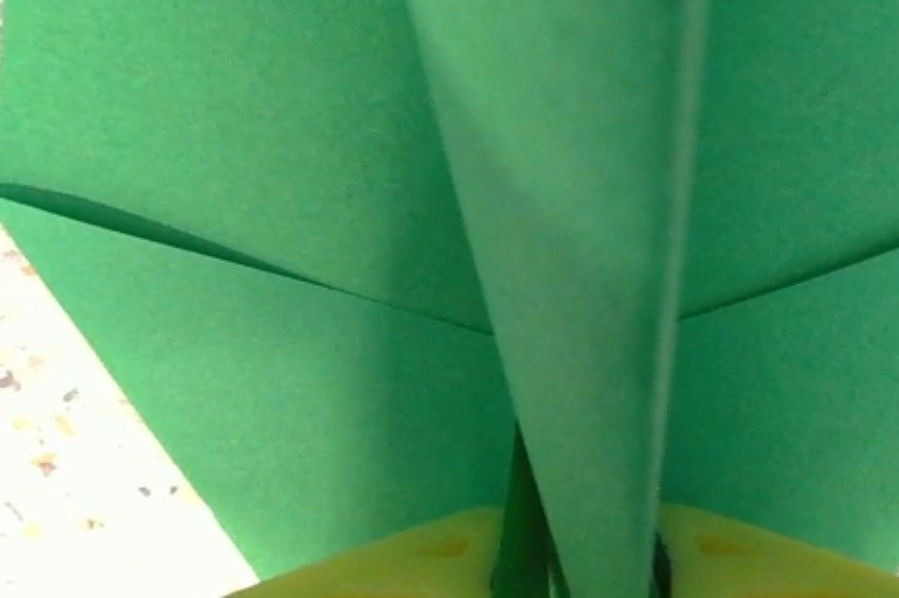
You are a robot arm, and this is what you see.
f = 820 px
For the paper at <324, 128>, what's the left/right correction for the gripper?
Left by 2.5 centimeters.
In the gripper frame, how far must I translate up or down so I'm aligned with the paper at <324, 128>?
Up by 4.7 centimeters.
